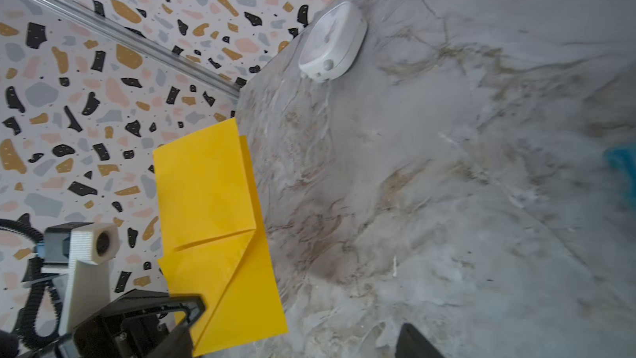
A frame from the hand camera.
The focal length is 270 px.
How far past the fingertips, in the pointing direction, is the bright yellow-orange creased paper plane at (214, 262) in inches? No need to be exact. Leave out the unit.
5
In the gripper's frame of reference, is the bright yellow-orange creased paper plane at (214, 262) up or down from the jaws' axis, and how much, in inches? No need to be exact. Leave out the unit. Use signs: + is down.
3
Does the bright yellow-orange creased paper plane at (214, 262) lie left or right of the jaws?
left
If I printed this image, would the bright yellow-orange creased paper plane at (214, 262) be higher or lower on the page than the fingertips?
higher
